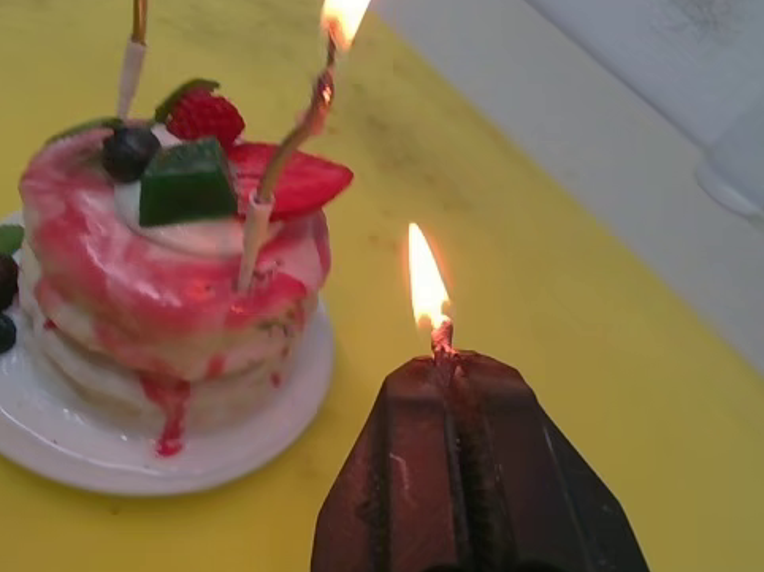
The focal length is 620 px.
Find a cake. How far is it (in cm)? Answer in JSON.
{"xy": [133, 305], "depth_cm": 14.6}
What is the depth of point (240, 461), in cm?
18.4
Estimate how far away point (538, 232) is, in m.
0.35
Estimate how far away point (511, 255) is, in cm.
32.6
